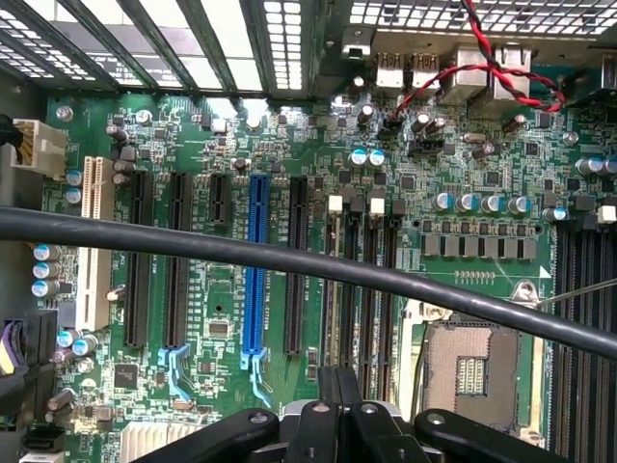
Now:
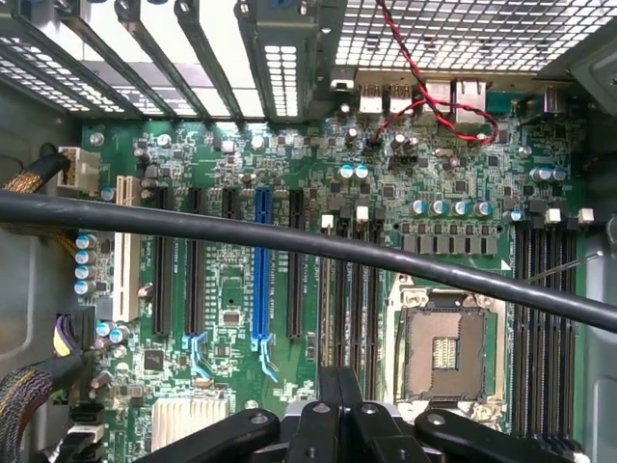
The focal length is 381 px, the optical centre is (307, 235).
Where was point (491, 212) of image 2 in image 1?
[529, 209]
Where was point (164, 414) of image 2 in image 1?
[136, 441]
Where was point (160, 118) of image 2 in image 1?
[140, 90]
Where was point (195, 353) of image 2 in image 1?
[173, 370]
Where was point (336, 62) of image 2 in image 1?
[351, 19]
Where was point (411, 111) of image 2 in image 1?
[437, 86]
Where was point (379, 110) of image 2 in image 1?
[399, 84]
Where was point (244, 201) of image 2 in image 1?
[236, 190]
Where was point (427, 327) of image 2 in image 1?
[450, 344]
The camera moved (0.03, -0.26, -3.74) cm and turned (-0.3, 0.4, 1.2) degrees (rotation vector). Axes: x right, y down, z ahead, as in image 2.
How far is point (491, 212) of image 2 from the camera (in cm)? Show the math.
In image 1: (529, 209)
Lens distortion: small
Without the rotation = (529, 209) rotated by (0.3, -0.4, -1.2) degrees = (525, 203)
Disparity in x = 525 − 491 = 34 px
Pixels from centre = 525 − 307 = 218 px
Depth = (focal length × move right − pixels from centre × move ahead) / disparity = (381 × 0.03 − 218 × (-3.74)) / 34 = (11.43 − (-815.32)) / 34 = 826.75 / 34 = 24.3 cm
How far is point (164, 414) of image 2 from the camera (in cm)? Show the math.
In image 1: (136, 441)
Lens distortion: small
Without the rotation = (136, 441) rotated by (0.3, -0.4, -1.2) degrees = (138, 443)
Disparity in y = 443 − 414 = 29 px
Pixels from centre = 443 − 235 = 208 px
Depth = (focal length × move down − pixels from centre × move ahead) / disparity = (381 × (-0.26) − 208 × (-3.74)) / 29 = (-99.06 − (-777.92)) / 29 = 678.86 / 29 = 23.4 cm
